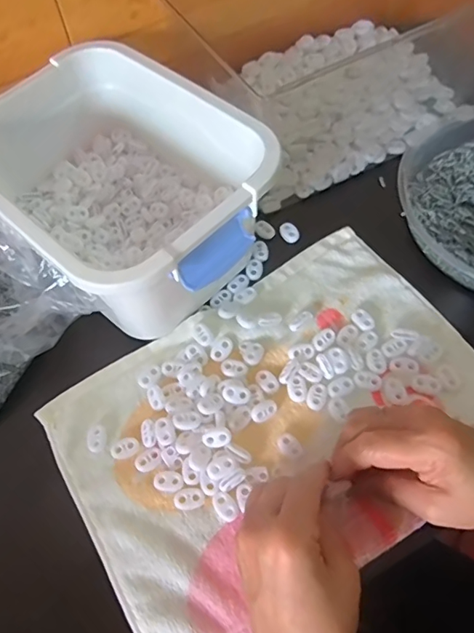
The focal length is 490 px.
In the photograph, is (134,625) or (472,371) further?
(472,371)

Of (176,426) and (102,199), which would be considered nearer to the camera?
(176,426)

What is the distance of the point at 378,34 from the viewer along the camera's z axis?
61.5 cm

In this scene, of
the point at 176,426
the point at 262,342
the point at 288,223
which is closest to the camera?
the point at 176,426

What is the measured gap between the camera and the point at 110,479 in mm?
362

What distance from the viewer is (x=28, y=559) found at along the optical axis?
0.47 metres

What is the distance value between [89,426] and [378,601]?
316 mm

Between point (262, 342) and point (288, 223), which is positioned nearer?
point (262, 342)

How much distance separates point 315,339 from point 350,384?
4.7 centimetres

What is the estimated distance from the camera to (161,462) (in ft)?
1.20

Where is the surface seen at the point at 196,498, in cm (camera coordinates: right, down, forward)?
(-3.0, 13.5, 35.1)

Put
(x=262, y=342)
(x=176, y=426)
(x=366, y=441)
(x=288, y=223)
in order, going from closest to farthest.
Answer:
(x=366, y=441)
(x=176, y=426)
(x=262, y=342)
(x=288, y=223)

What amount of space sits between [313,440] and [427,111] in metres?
0.39

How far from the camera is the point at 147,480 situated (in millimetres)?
361

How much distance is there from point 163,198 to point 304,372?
0.733 ft

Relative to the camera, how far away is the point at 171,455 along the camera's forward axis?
1.204 ft

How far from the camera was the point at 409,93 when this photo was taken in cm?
57.2

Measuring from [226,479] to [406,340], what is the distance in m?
0.19

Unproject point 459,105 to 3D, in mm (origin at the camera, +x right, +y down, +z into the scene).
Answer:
(242, -227, 566)

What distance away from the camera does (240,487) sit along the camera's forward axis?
0.35 m

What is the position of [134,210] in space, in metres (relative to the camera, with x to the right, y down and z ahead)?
(-0.103, -0.106, 0.495)

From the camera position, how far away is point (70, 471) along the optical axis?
0.37 m

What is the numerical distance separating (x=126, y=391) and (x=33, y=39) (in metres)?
0.33
